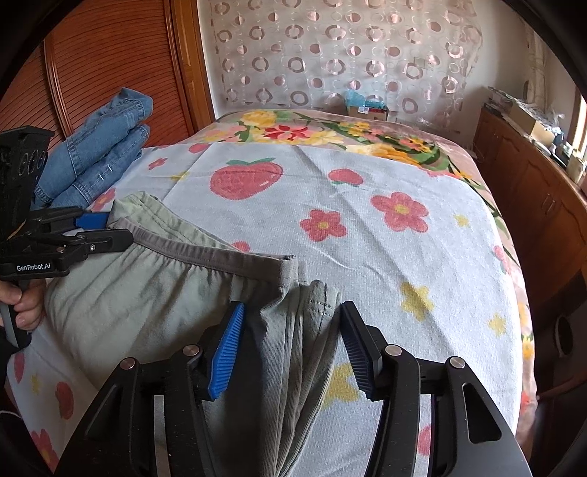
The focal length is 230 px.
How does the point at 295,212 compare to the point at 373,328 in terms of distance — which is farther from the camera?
the point at 295,212

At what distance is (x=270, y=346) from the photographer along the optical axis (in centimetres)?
11.3

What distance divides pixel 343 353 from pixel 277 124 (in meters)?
1.123

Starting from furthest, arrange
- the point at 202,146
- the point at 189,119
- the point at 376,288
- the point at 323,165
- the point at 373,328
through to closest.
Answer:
the point at 189,119 → the point at 202,146 → the point at 323,165 → the point at 376,288 → the point at 373,328

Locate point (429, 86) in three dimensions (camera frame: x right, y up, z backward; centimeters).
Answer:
(105.0, 128.5, -116.7)

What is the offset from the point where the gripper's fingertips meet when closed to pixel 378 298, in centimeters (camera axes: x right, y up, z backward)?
(5.6, 1.0, -1.3)

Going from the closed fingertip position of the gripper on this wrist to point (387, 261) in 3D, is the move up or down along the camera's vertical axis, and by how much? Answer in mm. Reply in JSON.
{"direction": "up", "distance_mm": 33}

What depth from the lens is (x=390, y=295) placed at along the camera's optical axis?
0.142 meters

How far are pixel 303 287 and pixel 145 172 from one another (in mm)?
301

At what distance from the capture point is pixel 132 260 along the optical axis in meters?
0.168

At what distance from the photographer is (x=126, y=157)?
0.919ft

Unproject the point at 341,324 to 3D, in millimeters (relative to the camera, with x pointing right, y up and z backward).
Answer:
(27, -35, -114)

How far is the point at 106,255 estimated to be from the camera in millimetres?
168

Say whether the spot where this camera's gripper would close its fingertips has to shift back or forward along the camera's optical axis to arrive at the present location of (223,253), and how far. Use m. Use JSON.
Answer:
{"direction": "forward", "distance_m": 0.025}

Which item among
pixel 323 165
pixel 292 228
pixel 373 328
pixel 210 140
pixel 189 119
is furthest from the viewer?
pixel 189 119

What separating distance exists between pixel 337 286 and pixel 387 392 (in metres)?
0.089

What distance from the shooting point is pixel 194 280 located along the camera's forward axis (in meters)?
0.152

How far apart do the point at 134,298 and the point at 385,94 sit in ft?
6.507

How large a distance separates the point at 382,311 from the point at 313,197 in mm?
118

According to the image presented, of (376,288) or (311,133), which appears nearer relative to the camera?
(376,288)

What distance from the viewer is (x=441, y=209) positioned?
19.2 centimetres

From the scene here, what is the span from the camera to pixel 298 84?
60.14 inches

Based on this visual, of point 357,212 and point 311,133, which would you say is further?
point 311,133

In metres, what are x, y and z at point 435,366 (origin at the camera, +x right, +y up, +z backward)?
(0.056, -0.042, -0.070)

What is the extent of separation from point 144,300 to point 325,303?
0.128 meters

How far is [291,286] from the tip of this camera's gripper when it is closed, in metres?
0.020

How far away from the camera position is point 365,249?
16.7 centimetres
